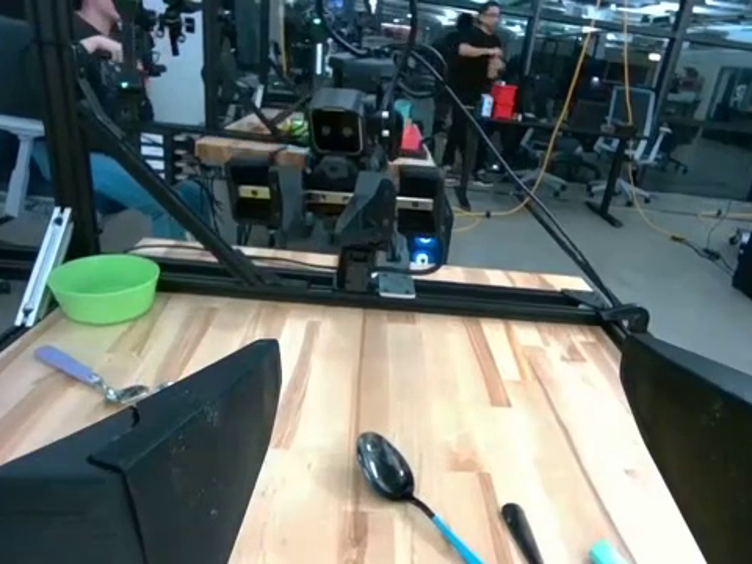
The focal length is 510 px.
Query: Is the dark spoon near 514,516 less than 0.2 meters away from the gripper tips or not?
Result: no
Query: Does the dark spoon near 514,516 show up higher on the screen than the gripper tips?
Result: no
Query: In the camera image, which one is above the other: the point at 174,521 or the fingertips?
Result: the fingertips
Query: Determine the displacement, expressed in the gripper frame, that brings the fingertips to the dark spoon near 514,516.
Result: 0.069 meters right, 0.268 meters down and 0.222 meters forward
